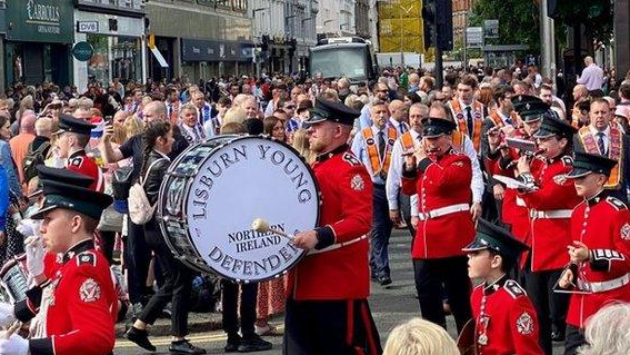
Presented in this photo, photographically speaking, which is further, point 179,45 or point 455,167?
point 179,45

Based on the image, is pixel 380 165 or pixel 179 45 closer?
pixel 380 165

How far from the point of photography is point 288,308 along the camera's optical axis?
25.9 feet

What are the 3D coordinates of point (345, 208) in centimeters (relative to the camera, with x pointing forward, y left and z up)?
(795, -16, -17)

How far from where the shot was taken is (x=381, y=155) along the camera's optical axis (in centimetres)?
1576

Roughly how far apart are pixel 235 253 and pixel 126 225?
5342 millimetres

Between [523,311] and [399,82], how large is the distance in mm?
37432

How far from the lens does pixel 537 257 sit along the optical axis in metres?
9.98

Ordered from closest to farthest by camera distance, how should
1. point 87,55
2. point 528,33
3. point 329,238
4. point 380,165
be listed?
point 329,238 < point 380,165 < point 87,55 < point 528,33

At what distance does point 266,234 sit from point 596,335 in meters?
3.30

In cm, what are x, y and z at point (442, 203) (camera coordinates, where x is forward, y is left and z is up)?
(1089, -95, -19)

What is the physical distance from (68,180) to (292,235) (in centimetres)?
187

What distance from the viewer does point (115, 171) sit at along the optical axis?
1287 cm

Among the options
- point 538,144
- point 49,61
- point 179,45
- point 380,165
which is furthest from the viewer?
point 179,45

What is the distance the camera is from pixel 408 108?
51.7 feet

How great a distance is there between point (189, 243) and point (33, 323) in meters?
1.64

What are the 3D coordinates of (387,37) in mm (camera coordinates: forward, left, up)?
(73078, -3582, 6951)

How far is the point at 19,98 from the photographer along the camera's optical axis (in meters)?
29.0

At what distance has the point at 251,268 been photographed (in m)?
7.75

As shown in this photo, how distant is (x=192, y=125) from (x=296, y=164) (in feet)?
30.1

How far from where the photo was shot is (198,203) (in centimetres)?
768

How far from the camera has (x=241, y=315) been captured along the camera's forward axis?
1173 cm

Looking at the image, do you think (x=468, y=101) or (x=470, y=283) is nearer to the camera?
(x=470, y=283)
